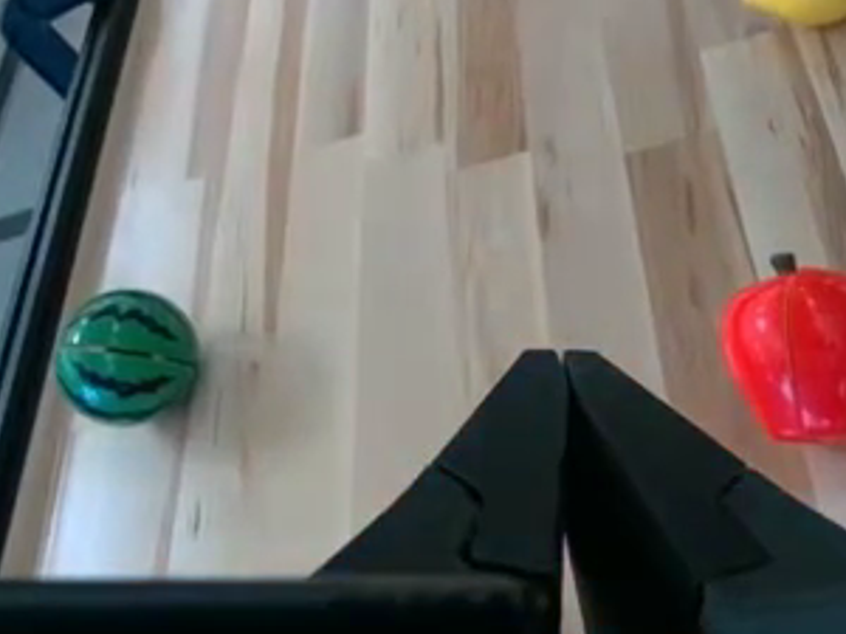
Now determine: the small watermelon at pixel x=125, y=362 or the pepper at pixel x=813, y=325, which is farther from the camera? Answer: The small watermelon
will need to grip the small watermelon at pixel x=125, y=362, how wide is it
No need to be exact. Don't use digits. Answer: Six centimetres
